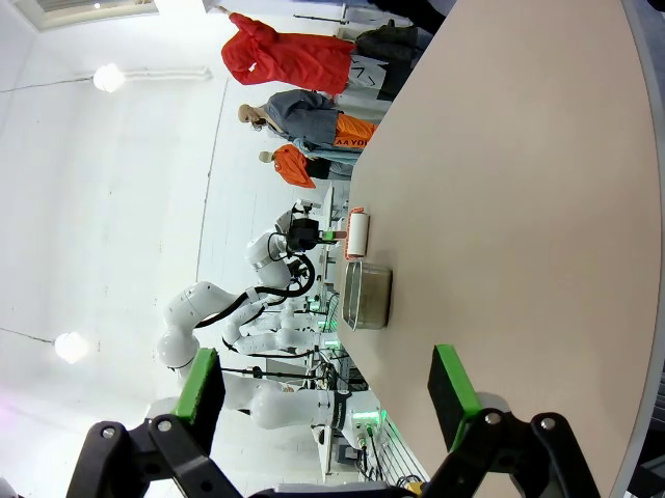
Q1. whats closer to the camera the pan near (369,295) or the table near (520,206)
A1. I'd say the table.

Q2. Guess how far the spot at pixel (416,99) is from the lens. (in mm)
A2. The spot at pixel (416,99) sits about 593mm away.

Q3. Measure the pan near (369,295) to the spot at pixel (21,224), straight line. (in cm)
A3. That's roughly 487.2cm.

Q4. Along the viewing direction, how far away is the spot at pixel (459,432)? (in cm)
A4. Around 10.7cm.

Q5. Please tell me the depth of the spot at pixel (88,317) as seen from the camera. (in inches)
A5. Estimated at 156.2in.

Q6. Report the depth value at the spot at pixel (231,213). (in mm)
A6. 4782mm from the camera.

